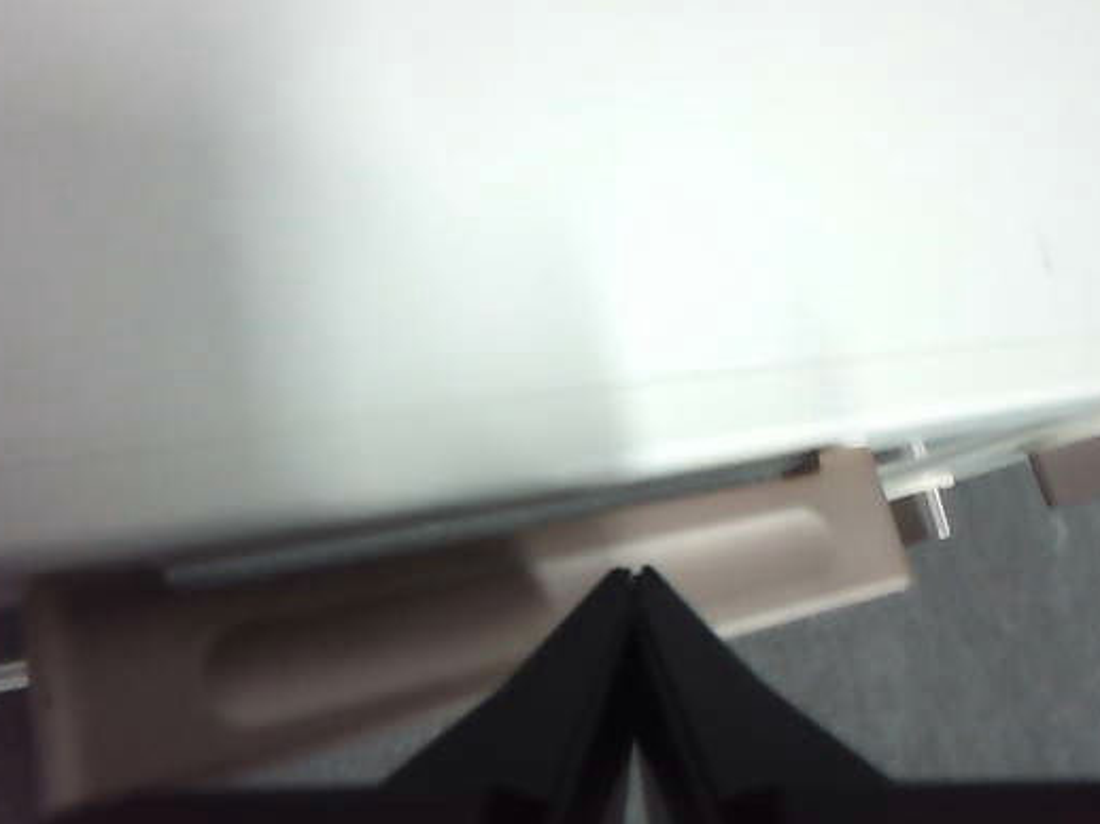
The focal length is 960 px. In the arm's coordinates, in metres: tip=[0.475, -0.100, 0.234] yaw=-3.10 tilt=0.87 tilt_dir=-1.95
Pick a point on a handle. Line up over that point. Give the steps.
Handle: at (491, 606)
Where the gripper would land: (344, 753)
Offset right in the picture ≈ -0.013 m (as if seen from straight overhead; perspective puts the point's pixel right of the landing spot)
Offset up in the picture ≈ 0.007 m
Picture right, in the arm's axes = (cos(yaw), sin(yaw)) = (cos(-3.10), sin(-3.10)) = (-0.999, -0.042)
Picture up, in the arm's axes = (-sin(yaw), cos(yaw)) = (0.042, -0.999)
Move = offset right × picture right + offset up × picture up = -0.013 × (-0.999, -0.042) + 0.007 × (0.042, -0.999) = (0.013, -0.006) m
Target = tip + move = (0.475, -0.100) + (0.013, -0.006) = (0.488, -0.106) m
Length of the move = √(0.013² + (-0.006)²) = 0.014 m
Lined up before the move (within 0.02 m)? 0.014 < 0.02, so yes
